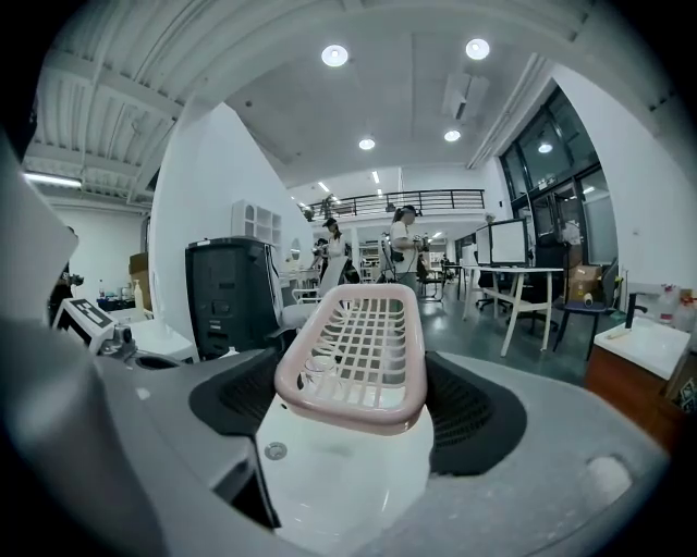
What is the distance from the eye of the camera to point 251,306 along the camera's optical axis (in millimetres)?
1021

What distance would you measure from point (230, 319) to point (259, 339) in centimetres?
25.4

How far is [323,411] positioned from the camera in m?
0.06

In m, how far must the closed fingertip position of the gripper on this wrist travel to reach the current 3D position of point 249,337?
1.16

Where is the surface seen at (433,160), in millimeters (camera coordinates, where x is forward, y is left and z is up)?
(4859, -3122, 4159)

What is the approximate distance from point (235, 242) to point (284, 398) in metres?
1.17

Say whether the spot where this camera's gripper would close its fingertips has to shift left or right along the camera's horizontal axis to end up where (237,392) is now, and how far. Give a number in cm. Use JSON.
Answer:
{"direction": "left", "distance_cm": 3.7}

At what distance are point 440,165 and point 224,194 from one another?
21.732ft

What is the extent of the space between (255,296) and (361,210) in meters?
5.84

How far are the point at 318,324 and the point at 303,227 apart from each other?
172.80 inches

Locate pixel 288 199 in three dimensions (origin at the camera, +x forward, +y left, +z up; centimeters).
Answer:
(352.6, 140.1, 176.2)

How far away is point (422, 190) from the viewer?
202.55 inches

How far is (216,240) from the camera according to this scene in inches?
35.15

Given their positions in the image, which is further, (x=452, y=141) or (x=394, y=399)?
(x=452, y=141)

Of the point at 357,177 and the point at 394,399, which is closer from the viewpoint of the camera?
the point at 394,399

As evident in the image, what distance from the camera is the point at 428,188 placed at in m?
5.14

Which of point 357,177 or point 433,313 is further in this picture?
point 357,177

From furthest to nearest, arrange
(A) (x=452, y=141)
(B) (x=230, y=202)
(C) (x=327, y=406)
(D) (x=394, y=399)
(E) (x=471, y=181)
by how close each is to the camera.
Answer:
(E) (x=471, y=181), (A) (x=452, y=141), (B) (x=230, y=202), (D) (x=394, y=399), (C) (x=327, y=406)

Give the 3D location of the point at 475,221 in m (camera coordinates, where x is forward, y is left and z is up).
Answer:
(4.586, -4.291, 1.803)

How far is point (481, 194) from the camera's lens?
4463 mm

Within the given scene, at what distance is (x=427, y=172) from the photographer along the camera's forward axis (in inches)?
200.78

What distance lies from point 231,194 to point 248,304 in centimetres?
210.7

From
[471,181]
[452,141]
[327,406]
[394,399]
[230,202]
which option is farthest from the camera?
[471,181]

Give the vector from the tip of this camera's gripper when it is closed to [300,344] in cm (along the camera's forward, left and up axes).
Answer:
(-1.2, 2.2, 1.0)

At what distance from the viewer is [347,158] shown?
17.550 ft

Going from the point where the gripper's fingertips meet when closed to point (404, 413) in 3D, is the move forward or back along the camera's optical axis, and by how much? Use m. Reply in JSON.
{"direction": "back", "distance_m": 0.051}

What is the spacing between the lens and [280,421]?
29.2 centimetres
